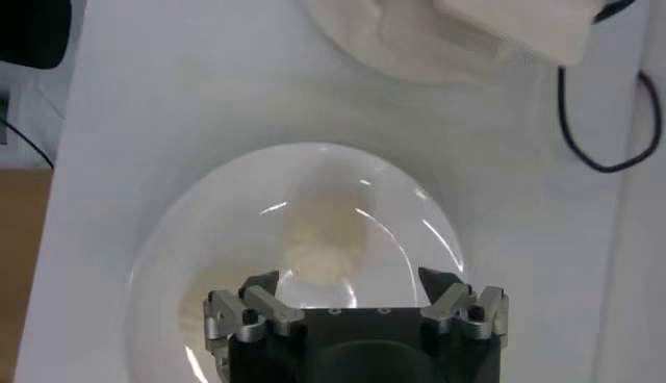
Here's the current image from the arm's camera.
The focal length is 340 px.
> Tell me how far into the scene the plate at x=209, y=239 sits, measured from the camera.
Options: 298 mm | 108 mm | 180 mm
298 mm
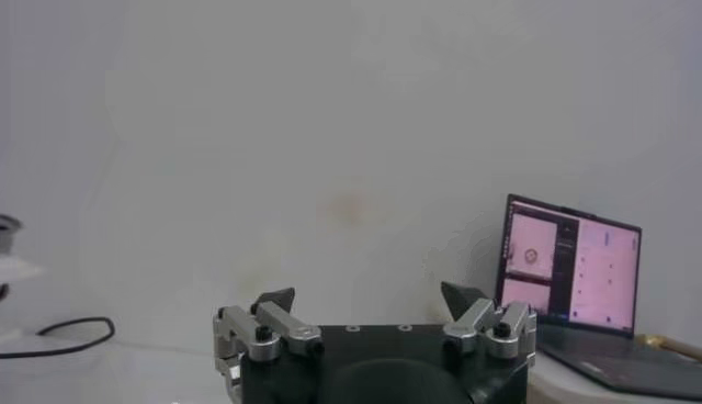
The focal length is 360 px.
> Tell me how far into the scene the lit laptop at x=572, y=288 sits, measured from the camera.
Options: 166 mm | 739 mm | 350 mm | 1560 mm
739 mm
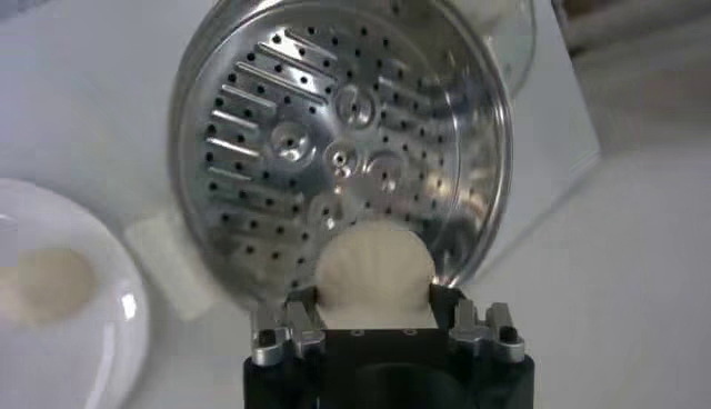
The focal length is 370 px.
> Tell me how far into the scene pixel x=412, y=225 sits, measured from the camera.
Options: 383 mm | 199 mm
383 mm
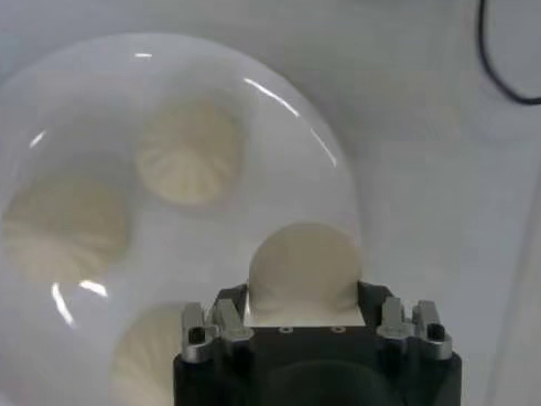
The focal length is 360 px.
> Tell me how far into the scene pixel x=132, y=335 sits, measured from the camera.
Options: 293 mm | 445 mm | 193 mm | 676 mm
293 mm
